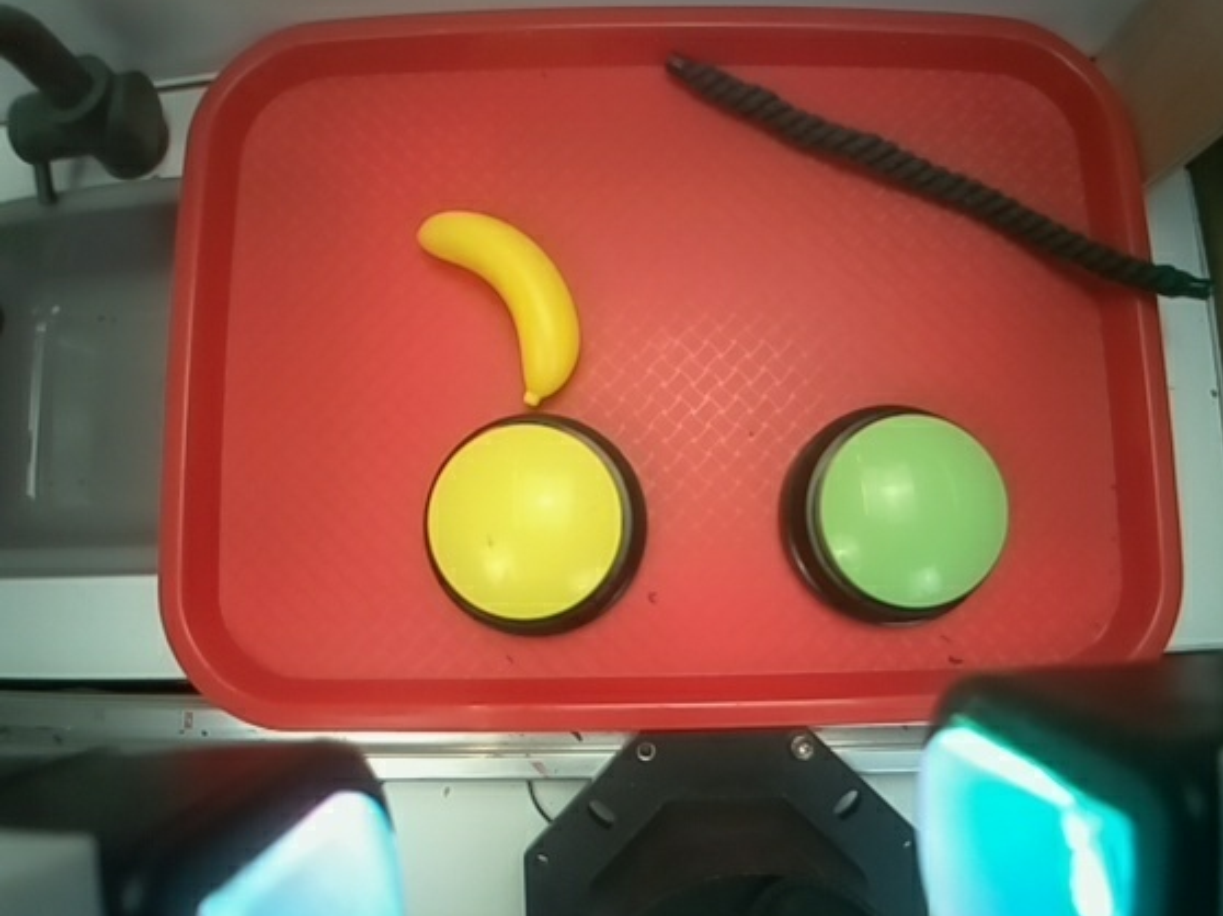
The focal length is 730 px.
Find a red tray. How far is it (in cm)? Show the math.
Location: (310, 559)
Edge pixels: (169, 370), (1162, 370)
Apparent span = 1162 - 169 = 993 px
Actual span: about 43.7 cm
Distance from the camera = focal length * actual span / apparent span = 730 * 43.7 / 993 = 32.1 cm
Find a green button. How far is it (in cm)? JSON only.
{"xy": [904, 513], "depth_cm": 28.1}
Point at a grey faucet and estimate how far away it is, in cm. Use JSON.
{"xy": [77, 110], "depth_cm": 29.0}
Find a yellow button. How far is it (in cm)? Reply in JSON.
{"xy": [529, 522], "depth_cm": 27.9}
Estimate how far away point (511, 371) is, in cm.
31.8
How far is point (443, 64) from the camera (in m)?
0.324
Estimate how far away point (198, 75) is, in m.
0.331
